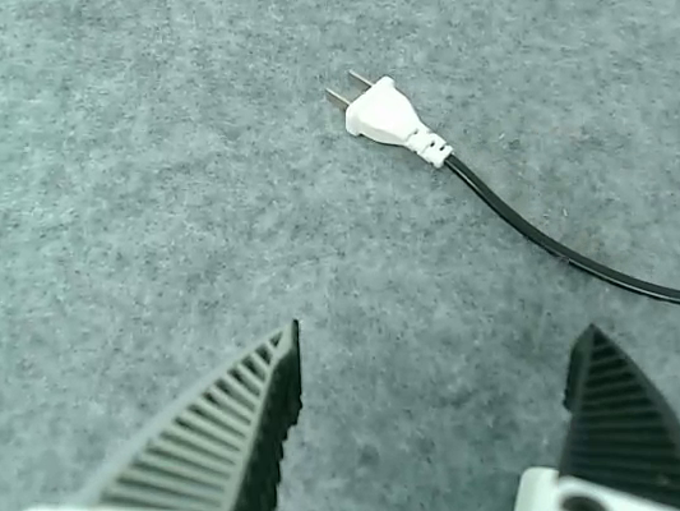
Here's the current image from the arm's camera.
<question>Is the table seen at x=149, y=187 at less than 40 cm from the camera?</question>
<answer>yes</answer>
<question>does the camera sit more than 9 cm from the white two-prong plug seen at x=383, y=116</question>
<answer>yes</answer>
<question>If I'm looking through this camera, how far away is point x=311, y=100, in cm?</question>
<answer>18.9 cm</answer>
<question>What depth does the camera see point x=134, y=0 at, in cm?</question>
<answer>20.2 cm</answer>
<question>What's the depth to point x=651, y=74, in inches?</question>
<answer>7.6 in</answer>
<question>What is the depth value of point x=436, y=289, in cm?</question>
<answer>17.0 cm</answer>
